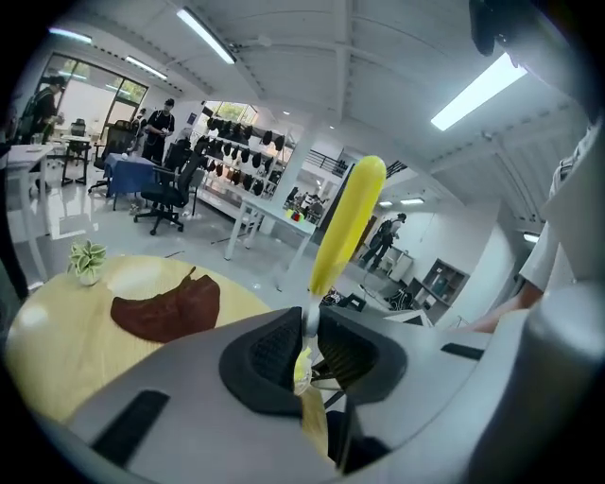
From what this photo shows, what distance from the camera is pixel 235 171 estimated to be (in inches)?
94.92

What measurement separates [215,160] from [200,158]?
1351 mm

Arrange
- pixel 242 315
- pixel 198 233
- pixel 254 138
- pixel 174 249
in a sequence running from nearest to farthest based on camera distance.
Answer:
1. pixel 242 315
2. pixel 174 249
3. pixel 198 233
4. pixel 254 138

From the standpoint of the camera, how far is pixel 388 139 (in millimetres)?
2278

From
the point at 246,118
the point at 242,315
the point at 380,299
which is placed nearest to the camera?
the point at 242,315

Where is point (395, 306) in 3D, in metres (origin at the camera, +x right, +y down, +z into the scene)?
(1.849, 1.383, 2.465)

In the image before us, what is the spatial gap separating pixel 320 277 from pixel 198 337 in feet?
0.264

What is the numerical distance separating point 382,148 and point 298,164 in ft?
5.747

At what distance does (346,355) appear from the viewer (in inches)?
2.76

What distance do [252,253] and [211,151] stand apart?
2.352 metres

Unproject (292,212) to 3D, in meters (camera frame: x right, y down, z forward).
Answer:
(-0.133, -0.296, 1.551)

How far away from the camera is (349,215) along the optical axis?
0.080 meters

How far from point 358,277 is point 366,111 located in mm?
3469

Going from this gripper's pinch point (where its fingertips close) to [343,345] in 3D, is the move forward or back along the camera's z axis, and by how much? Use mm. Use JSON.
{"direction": "back", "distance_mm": 38}

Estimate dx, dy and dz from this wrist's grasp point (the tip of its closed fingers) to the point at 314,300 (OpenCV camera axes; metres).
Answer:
(-0.001, -0.010, -0.013)

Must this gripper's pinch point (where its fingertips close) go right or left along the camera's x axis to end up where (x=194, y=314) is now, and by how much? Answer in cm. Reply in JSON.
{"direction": "left", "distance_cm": 21.6}

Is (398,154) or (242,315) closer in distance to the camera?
(242,315)

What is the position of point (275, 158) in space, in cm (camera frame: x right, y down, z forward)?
(-50.5, -140.2, 226.3)

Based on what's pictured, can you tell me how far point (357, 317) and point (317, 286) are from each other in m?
0.033

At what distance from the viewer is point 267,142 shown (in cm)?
216.3

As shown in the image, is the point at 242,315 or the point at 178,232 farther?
the point at 178,232

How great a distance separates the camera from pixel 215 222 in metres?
2.219

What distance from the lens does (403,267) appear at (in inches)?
134.00

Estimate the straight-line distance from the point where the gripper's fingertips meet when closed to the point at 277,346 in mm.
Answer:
46

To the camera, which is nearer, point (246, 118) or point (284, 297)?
point (284, 297)

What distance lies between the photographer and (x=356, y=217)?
78 millimetres

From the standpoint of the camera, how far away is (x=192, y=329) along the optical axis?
0.628 feet
